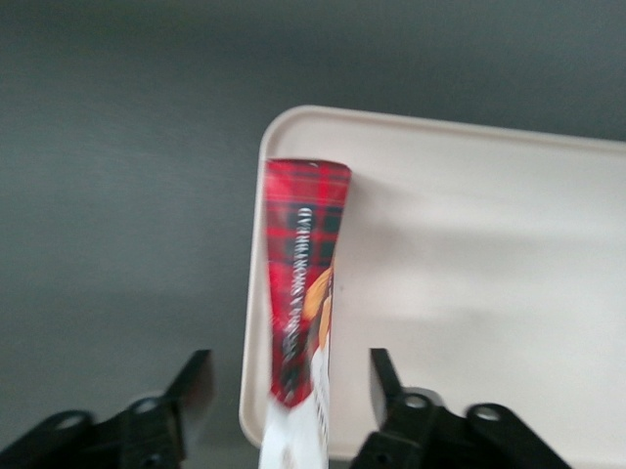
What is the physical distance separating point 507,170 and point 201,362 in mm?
251

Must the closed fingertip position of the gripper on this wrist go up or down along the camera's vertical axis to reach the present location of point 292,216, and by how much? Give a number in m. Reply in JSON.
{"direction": "up", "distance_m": 0.063}

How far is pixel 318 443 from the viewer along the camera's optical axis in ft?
0.662

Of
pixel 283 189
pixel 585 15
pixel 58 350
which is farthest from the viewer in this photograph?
pixel 58 350

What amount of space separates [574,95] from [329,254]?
9.14 inches

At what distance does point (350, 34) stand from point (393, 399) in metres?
0.244

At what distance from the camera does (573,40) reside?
0.884 feet

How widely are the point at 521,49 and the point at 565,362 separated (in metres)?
0.245

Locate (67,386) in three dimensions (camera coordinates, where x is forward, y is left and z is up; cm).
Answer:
(29.9, 19.7, -11.7)

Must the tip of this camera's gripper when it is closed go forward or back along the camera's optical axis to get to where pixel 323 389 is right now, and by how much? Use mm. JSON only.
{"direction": "forward", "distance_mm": 62}

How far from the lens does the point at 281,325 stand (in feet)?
0.602

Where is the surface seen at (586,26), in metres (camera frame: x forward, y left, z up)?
(0.268, -0.192, 0.151)

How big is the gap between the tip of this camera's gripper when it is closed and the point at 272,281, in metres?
0.039

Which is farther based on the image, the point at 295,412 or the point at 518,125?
the point at 518,125

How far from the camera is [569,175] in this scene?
0.928 feet

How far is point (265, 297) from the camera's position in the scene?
28.9 cm

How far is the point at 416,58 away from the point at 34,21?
263mm

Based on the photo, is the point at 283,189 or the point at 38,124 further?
the point at 38,124

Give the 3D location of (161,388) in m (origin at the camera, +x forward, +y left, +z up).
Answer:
(0.301, 0.123, -0.119)

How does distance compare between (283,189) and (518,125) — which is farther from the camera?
(518,125)

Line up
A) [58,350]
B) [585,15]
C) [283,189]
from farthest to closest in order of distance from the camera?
[58,350] > [585,15] > [283,189]

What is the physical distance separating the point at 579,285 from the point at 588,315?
2.6 cm

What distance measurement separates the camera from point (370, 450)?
0.276 ft

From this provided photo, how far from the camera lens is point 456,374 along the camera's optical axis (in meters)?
0.303

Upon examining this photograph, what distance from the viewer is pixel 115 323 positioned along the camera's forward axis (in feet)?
0.957

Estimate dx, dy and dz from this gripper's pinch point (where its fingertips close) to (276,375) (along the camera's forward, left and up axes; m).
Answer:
(0.025, 0.007, -0.015)

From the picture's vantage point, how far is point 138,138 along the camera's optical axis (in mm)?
271
